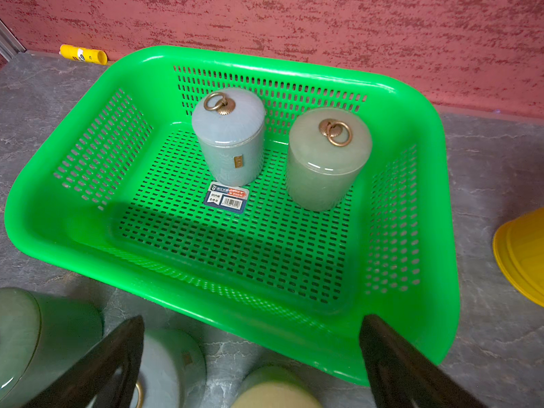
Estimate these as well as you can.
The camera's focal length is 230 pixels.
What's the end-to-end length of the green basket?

37.6 cm

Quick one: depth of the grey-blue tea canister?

23.1 cm

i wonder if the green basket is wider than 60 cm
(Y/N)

N

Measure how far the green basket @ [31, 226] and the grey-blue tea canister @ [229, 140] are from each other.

18.9 cm

